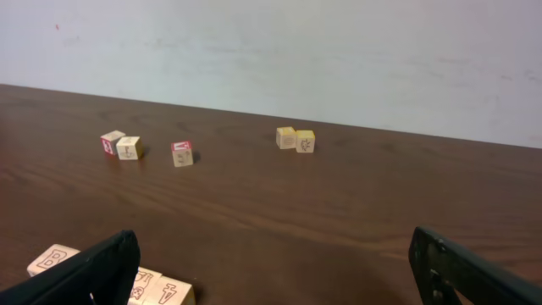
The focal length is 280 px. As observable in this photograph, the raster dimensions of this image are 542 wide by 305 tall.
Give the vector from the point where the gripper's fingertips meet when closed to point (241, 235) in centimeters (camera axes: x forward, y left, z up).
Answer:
(22.5, 3.1, -6.2)

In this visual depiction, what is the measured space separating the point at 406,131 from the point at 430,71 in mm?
123

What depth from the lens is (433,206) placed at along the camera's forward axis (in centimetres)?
36.8

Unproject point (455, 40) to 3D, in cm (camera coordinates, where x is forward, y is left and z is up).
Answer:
(46.6, -32.0, 19.0)

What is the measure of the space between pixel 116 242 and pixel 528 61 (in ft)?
2.083

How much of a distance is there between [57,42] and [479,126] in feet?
3.157

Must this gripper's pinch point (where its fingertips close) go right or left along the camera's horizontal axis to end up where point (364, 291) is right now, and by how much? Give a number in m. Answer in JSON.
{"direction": "right", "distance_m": 0.092}

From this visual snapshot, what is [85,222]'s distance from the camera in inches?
12.99

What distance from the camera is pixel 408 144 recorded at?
521 mm

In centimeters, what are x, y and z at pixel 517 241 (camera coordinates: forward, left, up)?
(32.1, -29.4, -10.6)

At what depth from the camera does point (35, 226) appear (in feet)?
1.054

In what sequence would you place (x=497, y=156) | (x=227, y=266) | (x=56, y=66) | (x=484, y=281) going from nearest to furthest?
(x=484, y=281) < (x=227, y=266) < (x=497, y=156) < (x=56, y=66)

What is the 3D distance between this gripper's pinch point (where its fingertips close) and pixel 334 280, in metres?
0.211

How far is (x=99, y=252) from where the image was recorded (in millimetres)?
78

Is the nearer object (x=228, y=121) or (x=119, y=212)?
(x=119, y=212)

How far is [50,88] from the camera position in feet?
2.442

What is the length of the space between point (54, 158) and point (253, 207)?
350mm

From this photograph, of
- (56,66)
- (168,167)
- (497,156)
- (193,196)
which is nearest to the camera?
(193,196)

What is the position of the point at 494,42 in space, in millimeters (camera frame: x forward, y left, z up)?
(455, -379, 182)

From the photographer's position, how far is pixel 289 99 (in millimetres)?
588

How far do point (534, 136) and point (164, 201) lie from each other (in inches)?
25.95

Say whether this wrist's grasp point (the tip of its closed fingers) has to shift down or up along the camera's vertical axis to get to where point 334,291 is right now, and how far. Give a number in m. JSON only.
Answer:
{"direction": "down", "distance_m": 0.099}

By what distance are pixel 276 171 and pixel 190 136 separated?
0.196m

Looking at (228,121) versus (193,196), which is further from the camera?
(228,121)

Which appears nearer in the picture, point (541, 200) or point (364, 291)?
point (364, 291)

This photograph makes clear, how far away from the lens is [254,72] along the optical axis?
0.579m

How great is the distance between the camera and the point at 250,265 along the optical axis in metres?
0.285
